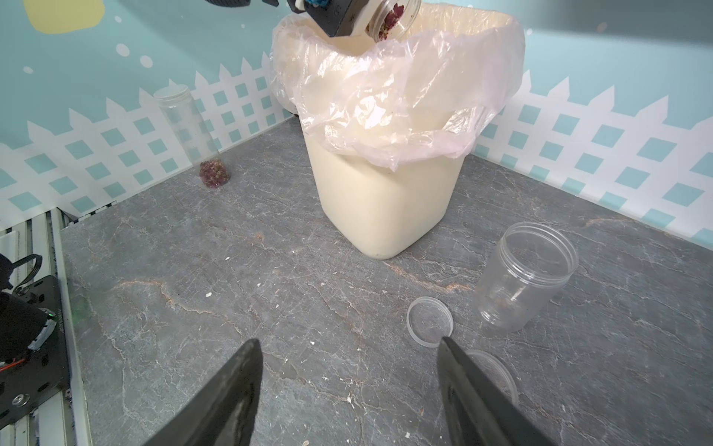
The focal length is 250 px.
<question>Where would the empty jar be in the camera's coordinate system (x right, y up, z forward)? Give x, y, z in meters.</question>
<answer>(0.164, -0.058, 0.235)</answer>
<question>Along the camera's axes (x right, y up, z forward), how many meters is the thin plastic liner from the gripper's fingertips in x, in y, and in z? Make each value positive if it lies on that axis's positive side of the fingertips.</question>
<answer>(0.037, 0.136, 0.079)</answer>
